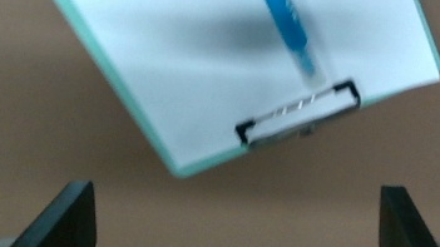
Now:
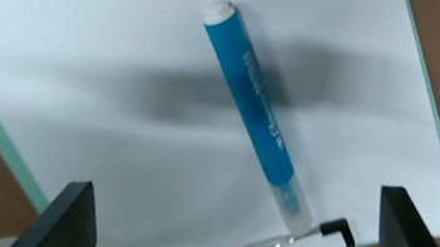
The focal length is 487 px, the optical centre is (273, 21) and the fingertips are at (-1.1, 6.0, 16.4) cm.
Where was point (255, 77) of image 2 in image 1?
out of view
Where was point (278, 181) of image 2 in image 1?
[296, 47]
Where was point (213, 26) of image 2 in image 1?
out of view
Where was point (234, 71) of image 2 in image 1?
out of view
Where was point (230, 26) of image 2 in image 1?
out of view
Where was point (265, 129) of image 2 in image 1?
[282, 6]
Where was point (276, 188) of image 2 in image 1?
[295, 54]
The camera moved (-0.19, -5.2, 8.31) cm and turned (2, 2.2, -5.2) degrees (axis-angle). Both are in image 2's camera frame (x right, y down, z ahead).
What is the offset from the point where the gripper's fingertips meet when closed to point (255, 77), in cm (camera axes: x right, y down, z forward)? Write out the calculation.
Same point in image 1: out of view, so can't triangulate
Estimated depth ≈ 22.7 cm
Right of the camera = (x - centre x) * depth / focal length = (255 - 273) * 22.7 / 487 = -0.8 cm
Down from the camera = (y - centre y) * depth / focal length = (77 - 21) * 22.7 / 487 = 2.6 cm
Offset = (right, down, depth) - fingertips = (-0.8, 2.6, 22.7) - (-1.1, 6.0, 16.4) = (0.3, -3.4, 6.3) cm
Would the fingertips close on that exact spot? no
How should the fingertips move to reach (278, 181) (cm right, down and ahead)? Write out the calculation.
Same point in image 1: (296, 47)
Lens distortion: small
Corrected for the turn = (296, 47) rotated by (-2, -2.2, 5.2) degrees = (274, 65)
Shift in y = 65 - 181 = -116 px
Pixels from centre = 65 - 21 = 44 px
Depth = (focal length * move down - pixels from centre * move ahead) / shift = (487 * (-5.2) - 44 * 8.31) / (-116) = (-2532.4 - 365.64) / (-116) = -2898.04 / (-116) = 25.0 cm
Right of the camera = (x - centre x) * depth / focal length = (278 - 273) * 25.0 / 487 = 0.3 cm
Down from the camera = (y - centre y) * depth / focal length = (181 - 21) * 25.0 / 487 = 8.2 cm
Offset = (right, down, depth) - fingertips = (0.3, 8.2, 25.0) - (-1.1, 6.0, 16.4) = (1.4, 2.2, 8.6) cm
Would the fingertips close on that exact spot? no
